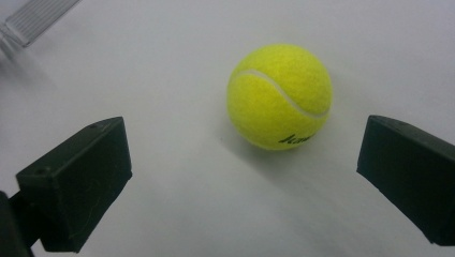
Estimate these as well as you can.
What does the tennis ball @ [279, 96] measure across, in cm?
6.0

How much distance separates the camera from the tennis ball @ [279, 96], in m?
0.121

